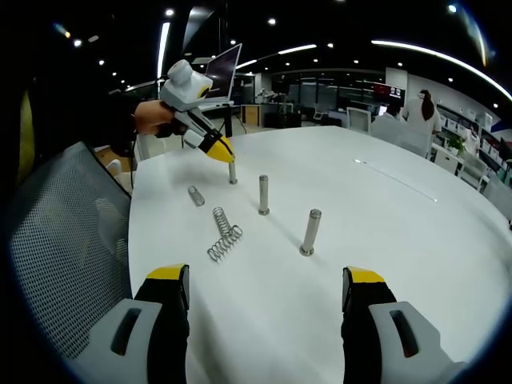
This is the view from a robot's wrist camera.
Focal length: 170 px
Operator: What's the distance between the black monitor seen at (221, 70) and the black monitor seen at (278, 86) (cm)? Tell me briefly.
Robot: Around 532.5 centimeters, point to point.
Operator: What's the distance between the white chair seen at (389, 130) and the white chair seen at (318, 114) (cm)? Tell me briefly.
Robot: It's about 409.8 centimeters.
